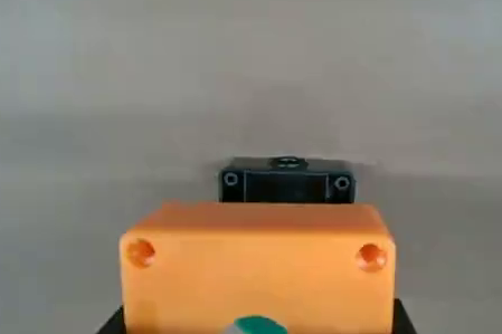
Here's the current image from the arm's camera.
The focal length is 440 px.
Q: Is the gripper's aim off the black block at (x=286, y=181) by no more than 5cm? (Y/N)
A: Y
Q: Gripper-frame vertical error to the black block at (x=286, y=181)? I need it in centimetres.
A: 3.5cm up
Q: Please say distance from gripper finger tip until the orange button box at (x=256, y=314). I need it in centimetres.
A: 3.7cm
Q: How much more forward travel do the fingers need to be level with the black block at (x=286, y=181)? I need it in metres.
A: 0.070m
